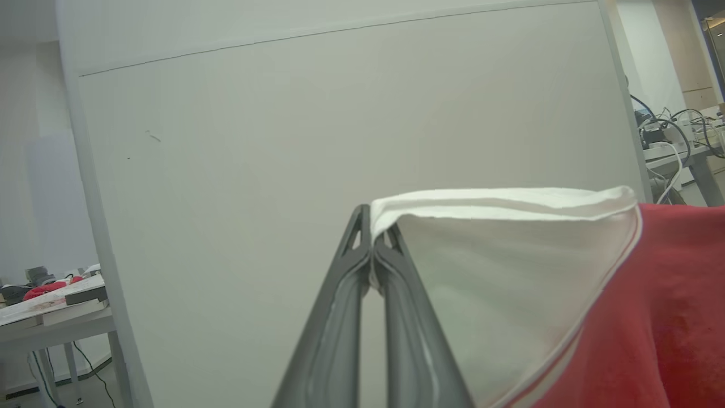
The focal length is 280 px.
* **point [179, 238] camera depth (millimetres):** 465
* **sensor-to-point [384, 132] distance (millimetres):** 458
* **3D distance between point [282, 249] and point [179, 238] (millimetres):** 174
